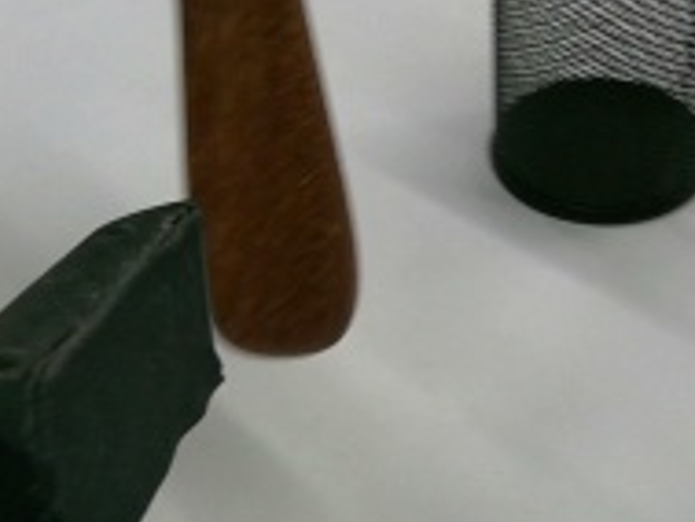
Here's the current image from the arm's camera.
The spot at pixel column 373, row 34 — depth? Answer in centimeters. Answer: About 37.5 cm from the camera.
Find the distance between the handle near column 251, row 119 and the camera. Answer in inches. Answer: 5.3 in from the camera.
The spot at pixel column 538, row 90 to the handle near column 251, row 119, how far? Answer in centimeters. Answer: Close to 13.4 cm.
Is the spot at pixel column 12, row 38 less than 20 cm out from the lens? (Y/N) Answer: N.
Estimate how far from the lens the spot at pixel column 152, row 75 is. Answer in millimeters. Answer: The depth is 373 mm.
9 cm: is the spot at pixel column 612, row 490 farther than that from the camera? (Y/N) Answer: Y.
